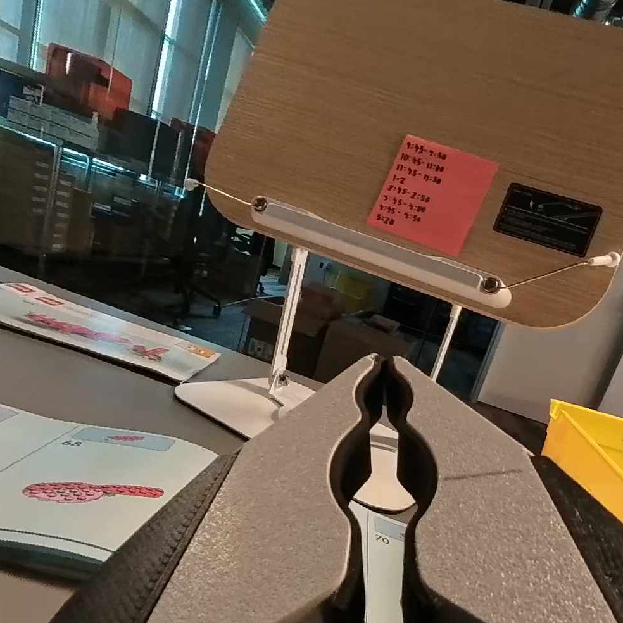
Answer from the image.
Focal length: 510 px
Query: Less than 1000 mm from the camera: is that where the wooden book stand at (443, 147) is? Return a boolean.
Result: true
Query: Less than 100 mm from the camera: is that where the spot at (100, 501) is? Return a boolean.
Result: false
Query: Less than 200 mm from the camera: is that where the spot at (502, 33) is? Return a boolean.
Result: false
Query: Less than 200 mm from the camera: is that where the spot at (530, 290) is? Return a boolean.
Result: false
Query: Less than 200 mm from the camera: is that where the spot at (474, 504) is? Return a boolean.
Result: true
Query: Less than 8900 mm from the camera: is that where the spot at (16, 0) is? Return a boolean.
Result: true
